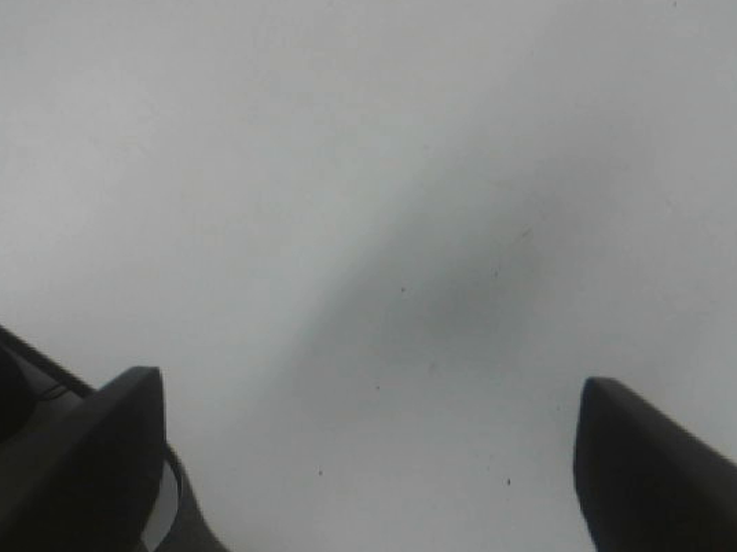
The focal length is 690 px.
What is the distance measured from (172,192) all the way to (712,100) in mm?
238

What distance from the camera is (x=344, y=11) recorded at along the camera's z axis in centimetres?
27.7

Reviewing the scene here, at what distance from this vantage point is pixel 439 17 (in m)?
0.283

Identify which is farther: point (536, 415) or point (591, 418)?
point (536, 415)

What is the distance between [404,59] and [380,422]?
0.503 ft

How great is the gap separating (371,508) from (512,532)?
0.064 metres

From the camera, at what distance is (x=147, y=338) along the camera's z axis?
0.283 m

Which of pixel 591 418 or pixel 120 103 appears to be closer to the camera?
pixel 591 418

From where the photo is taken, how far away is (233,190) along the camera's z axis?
0.280m

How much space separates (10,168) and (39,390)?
0.089 meters

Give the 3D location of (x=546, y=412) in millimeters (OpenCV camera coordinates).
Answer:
(78, 60, 306)

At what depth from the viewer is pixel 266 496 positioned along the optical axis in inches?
11.54

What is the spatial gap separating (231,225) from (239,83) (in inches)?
2.28

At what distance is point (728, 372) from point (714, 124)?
113 mm

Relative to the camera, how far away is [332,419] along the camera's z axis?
0.294 m

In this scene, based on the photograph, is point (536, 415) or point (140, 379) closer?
point (140, 379)

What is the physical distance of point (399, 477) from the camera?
299mm

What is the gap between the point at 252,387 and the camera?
28.9 centimetres

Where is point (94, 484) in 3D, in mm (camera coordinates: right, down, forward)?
(-36, 27, 92)

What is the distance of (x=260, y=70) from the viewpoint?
0.904 ft

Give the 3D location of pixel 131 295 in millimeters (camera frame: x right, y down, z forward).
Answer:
(-96, 8, 281)
